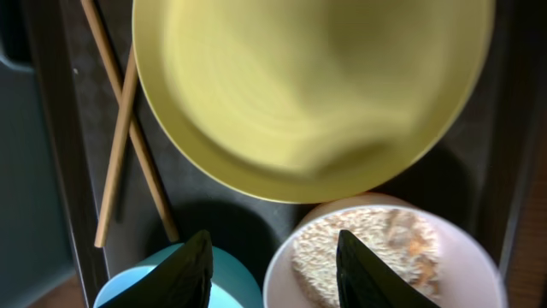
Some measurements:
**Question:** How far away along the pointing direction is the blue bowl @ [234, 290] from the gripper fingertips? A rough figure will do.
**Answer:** About 5 cm.

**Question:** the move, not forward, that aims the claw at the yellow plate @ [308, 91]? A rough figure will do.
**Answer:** Right 2 cm, up 4 cm.

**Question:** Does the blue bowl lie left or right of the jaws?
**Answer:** Left.

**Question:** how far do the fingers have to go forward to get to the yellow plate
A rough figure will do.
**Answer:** About 10 cm.

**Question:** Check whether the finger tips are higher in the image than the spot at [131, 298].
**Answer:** Yes.

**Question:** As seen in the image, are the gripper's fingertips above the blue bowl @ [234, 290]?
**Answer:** Yes.

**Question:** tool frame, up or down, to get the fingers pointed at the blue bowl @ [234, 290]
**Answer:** Down.

